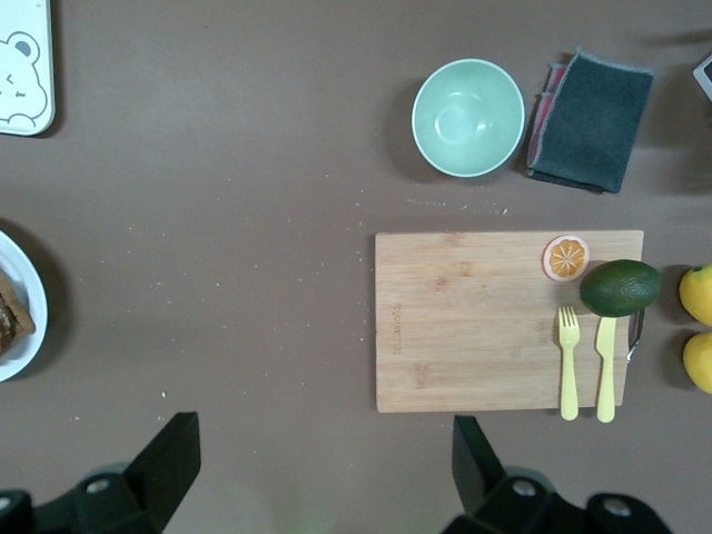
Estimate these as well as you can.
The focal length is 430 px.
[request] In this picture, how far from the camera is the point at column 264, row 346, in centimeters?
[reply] 56.5 centimeters
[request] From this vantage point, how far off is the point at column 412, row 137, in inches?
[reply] 20.1 inches
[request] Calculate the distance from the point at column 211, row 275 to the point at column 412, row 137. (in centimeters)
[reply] 30.0 centimeters
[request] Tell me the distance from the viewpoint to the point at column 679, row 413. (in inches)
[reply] 23.1 inches
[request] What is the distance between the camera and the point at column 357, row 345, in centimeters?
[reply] 56.4 centimeters
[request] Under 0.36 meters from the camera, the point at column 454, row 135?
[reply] no
